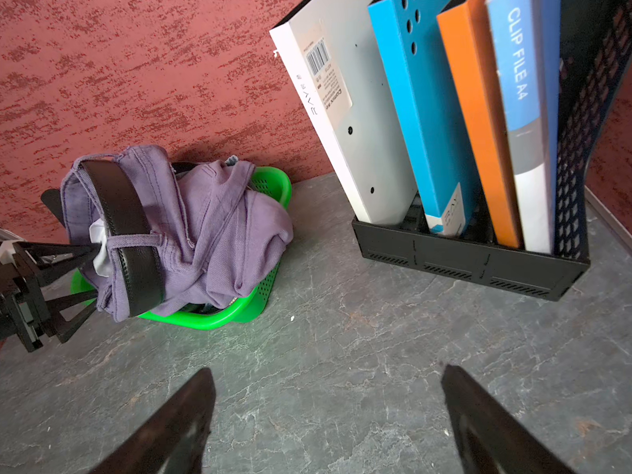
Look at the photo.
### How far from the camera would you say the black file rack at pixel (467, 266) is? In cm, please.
33.3 cm

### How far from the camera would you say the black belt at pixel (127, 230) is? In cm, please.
29.9 cm

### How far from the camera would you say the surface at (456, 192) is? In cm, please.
33.3 cm

